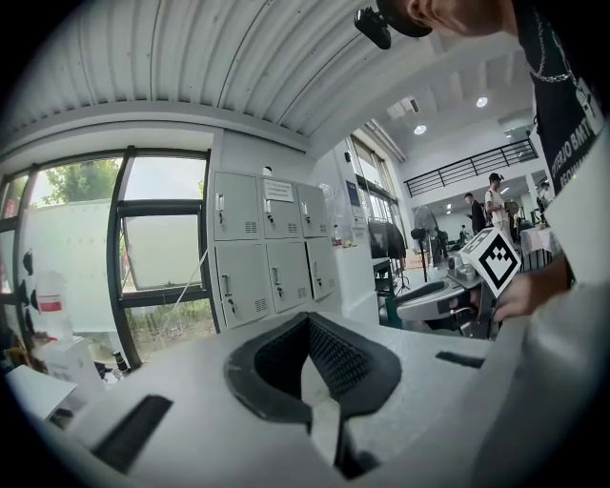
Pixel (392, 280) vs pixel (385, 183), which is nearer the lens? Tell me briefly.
Pixel (392, 280) is closer.
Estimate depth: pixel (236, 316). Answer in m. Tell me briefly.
About 0.65 metres.
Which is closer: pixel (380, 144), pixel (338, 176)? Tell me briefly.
Pixel (338, 176) is closer to the camera.
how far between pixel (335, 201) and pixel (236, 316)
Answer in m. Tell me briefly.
It comes to 1.40 metres.
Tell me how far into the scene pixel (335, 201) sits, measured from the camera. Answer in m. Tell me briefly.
Maybe 1.54 metres.
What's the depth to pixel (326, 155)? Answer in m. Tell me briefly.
That's 2.21 metres.
